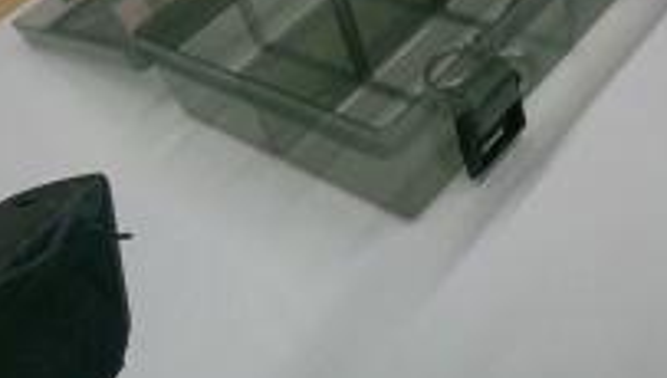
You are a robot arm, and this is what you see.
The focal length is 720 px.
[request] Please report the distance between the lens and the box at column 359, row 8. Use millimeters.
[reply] From where the picture was taken, the box at column 359, row 8 is about 270 millimeters away.
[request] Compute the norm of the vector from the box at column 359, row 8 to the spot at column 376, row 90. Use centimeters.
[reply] The distance of the box at column 359, row 8 from the spot at column 376, row 90 is about 3.1 centimeters.
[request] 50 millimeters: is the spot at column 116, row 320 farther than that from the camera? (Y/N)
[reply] Y
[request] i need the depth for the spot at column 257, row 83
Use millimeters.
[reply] In camera coordinates, the spot at column 257, row 83 has a depth of 235 millimeters.
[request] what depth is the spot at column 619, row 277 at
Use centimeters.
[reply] The spot at column 619, row 277 appears at a camera distance of 19.1 centimeters.
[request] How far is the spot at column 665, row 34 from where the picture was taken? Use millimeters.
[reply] Measured from the camera, the spot at column 665, row 34 is 254 millimeters away.
